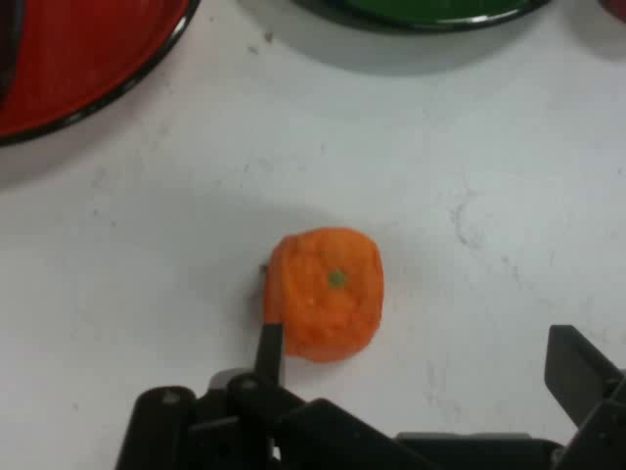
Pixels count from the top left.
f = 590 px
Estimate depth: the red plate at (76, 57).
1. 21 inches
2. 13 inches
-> 2.
